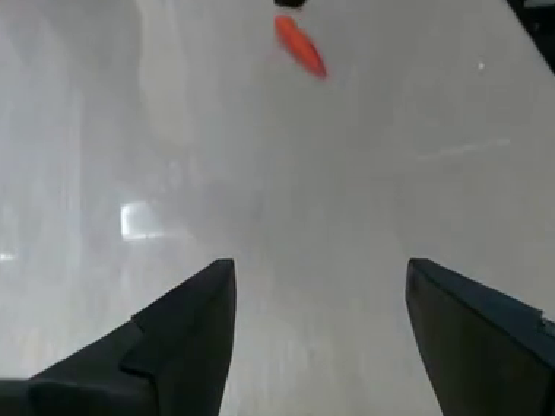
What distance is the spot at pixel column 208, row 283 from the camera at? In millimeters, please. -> about 92 millimeters
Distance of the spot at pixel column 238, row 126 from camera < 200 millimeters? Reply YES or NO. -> NO
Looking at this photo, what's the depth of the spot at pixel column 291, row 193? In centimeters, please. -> about 28.2 centimeters
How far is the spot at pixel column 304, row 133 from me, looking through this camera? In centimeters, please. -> about 30.4 centimeters
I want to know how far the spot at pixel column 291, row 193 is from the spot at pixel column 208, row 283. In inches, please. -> about 7.6 inches
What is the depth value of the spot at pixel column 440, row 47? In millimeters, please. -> about 351 millimeters
